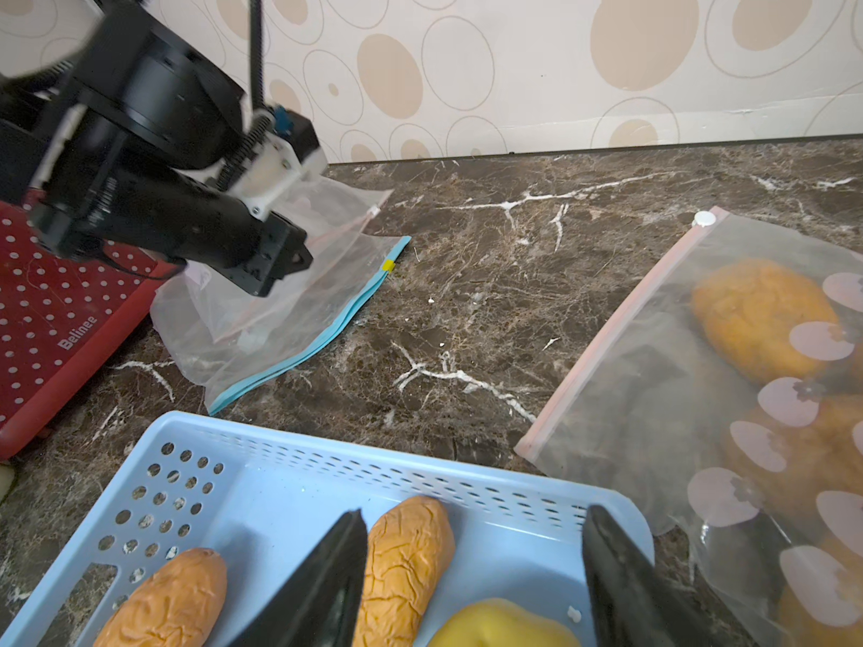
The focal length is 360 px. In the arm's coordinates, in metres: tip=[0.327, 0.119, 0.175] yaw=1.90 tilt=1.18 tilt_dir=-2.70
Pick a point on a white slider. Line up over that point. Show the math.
White slider: at (702, 219)
Spot straight below the gripper: (548, 596)
Error right in the picture ~ 0.162 m
Error up in the picture ~ 0.233 m
Picture right, in the arm's axes = (cos(yaw), sin(yaw)) = (cos(1.90), sin(1.90)) = (-0.323, 0.946)
Picture up, in the arm's axes = (-sin(yaw), cos(yaw)) = (-0.946, -0.323)
Move = error right * picture right + error up * picture up = 0.162 * (-0.323, 0.946) + 0.233 * (-0.946, -0.323) = (-0.273, 0.078) m
Goal = tip + move = (0.327, 0.119) + (-0.273, 0.078) = (0.054, 0.197) m
Distance to move = sqrt((-0.273)**2 + 0.078**2) = 0.284 m
Lined up before moving (within 0.02 m)? 0.284 >= 0.02, so no
